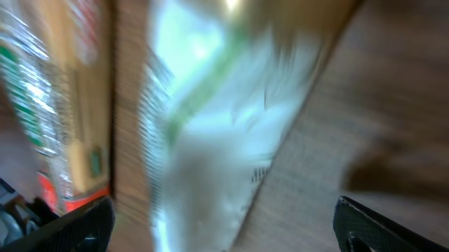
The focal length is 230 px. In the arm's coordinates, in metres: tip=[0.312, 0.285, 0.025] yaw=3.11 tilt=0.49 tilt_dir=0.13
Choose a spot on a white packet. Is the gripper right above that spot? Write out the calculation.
White packet: at (239, 50)
Spot straight below the gripper: (249, 167)
Gap right in the image ≈ -0.006 m
Gap up in the image ≈ 0.060 m
Image right, in the arm's axes = (cos(yaw), sin(yaw)) = (cos(3.11), sin(3.11)) = (-1.000, 0.032)
Image up, in the arm's axes = (-sin(yaw), cos(yaw)) = (-0.032, -1.000)
Move = gap right * image right + gap up * image up = -0.006 * (-1.000, 0.032) + 0.060 * (-0.032, -1.000) = (0.004, -0.060) m
New position = tip + move = (0.312, 0.285) + (0.004, -0.060) = (0.316, 0.225) m
Distance to move = sqrt(0.004^2 + (-0.060)^2) = 0.060 m
Lined up (within 0.02 m)? 0.060 >= 0.02, so no
